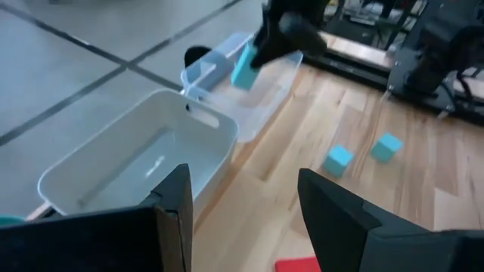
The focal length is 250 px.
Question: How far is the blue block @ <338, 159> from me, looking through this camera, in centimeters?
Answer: About 34.9 cm.

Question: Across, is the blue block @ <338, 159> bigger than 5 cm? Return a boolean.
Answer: False

